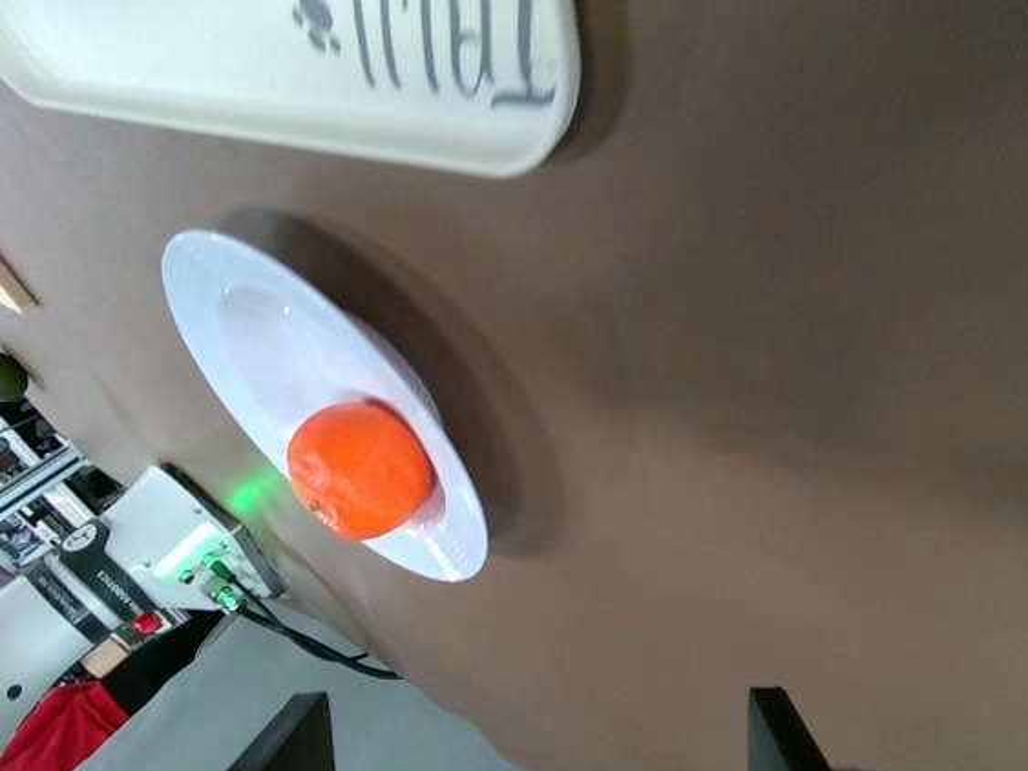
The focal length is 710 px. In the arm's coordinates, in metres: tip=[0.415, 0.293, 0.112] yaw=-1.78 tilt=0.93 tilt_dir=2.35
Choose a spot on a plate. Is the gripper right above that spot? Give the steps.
Plate: pixel (278, 351)
Going straight down, the gripper lands at: (758, 415)
Gap right in the picture ≈ -0.259 m
Gap up in the picture ≈ -0.090 m, after correcting for the viewing angle (in raw pixels, the point is above the landing spot)
Picture right, in the arm's axes = (cos(yaw), sin(yaw)) = (cos(-1.78), sin(-1.78)) = (-0.208, -0.978)
Picture up, in the arm's axes = (-sin(yaw), cos(yaw)) = (0.978, -0.208)
Move = gap right × picture right + gap up × picture up = -0.259 × (-0.208, -0.978) + (-0.090) × (0.978, -0.208) = (-0.034, 0.272) m
Goal = tip + move = (0.415, 0.293) + (-0.034, 0.272) = (0.381, 0.565) m
Distance to move = √((-0.034)² + 0.272²) = 0.274 m
Lined up (within 0.02 m)? 0.274 ≥ 0.02, so no
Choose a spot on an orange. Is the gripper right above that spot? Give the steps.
Orange: pixel (358, 466)
Going straight down, the gripper lands at: (758, 415)
Gap right in the picture ≈ -0.170 m
Gap up in the picture ≈ -0.099 m
Picture right, in the arm's axes = (cos(yaw), sin(yaw)) = (cos(-1.78), sin(-1.78)) = (-0.208, -0.978)
Picture up, in the arm's axes = (-sin(yaw), cos(yaw)) = (0.978, -0.208)
Move = gap right × picture right + gap up × picture up = -0.170 × (-0.208, -0.978) + (-0.099) × (0.978, -0.208) = (-0.061, 0.187) m
Goal = tip + move = (0.415, 0.293) + (-0.061, 0.187) = (0.354, 0.480) m
Distance to move = √((-0.061)² + 0.187²) = 0.197 m
Lined up (within 0.02 m)? 0.197 ≥ 0.02, so no
